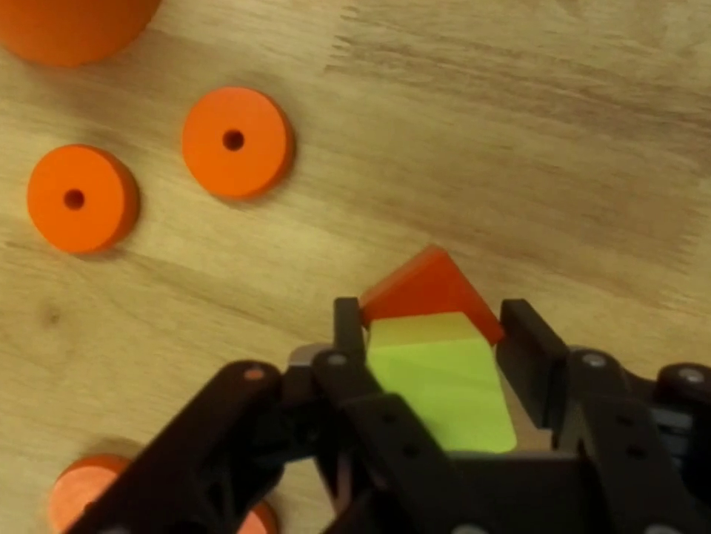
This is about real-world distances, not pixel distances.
point-to-point distance the spot at pixel column 15, row 171–the spot at pixel column 469, row 265:
7 in
depth to the spot at pixel column 523, row 202:
7 in
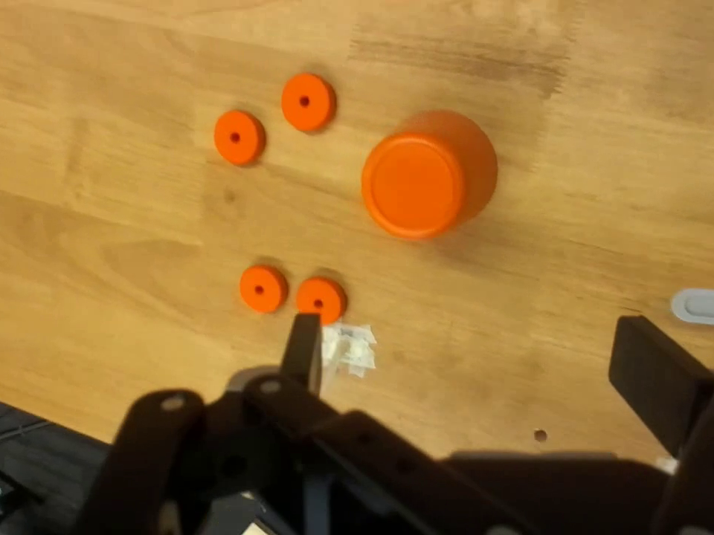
point-to-point distance the spot at pixel column 518, row 261–the spot at pixel column 430, row 477:
12 in
depth to the spot at pixel column 167, row 304:
18 in
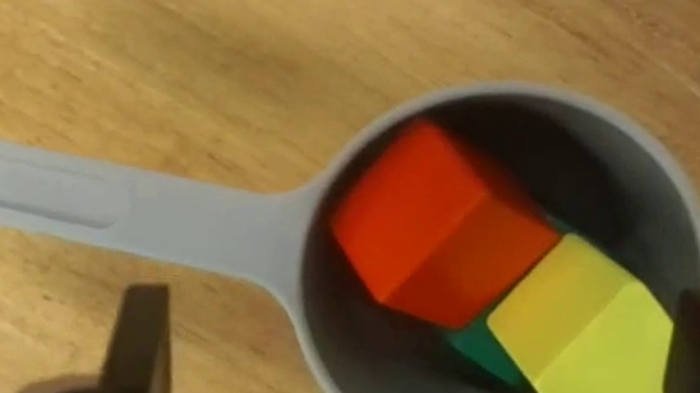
point-to-point distance the spot at pixel column 325, row 192–the spot at pixel column 616, row 374:
3 in
depth to the spot at pixel column 391, row 83:
10 in
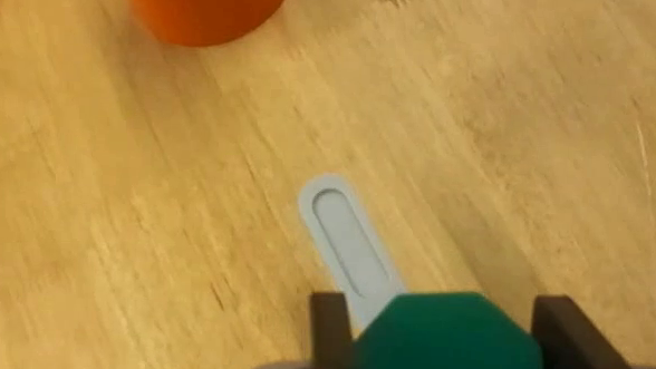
point-to-point distance the spot at pixel column 601, row 11–the spot at pixel column 206, row 116:
6 in
depth to the spot at pixel column 190, row 166:
13 in
